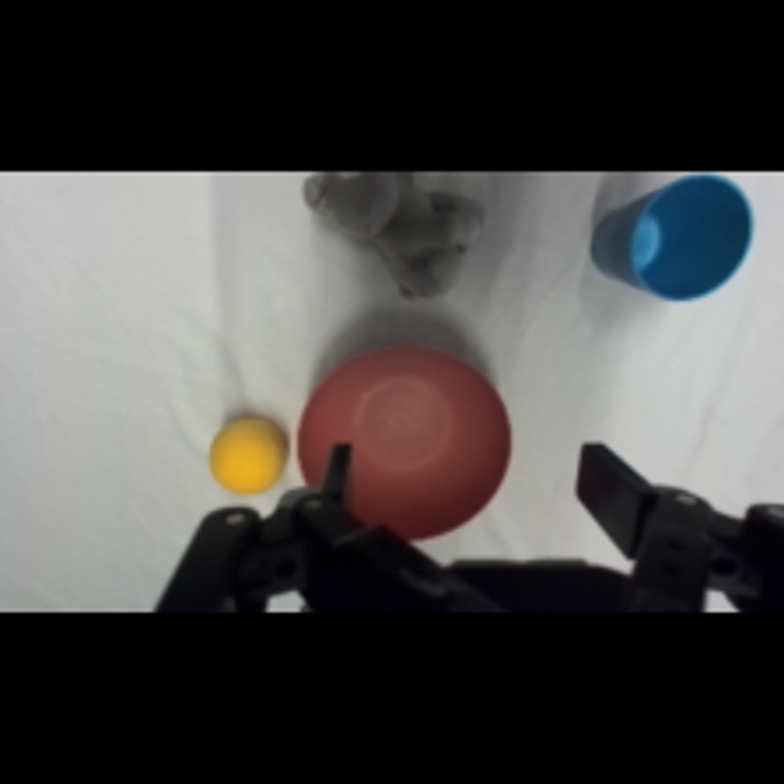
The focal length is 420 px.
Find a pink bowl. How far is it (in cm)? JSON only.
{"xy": [404, 439], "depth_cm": 41.0}
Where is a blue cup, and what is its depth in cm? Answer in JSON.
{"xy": [677, 236], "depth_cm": 33.5}
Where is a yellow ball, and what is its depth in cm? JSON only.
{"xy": [250, 453], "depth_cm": 36.4}
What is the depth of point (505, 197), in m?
0.349
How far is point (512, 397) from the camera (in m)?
0.400
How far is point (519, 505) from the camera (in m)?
0.435
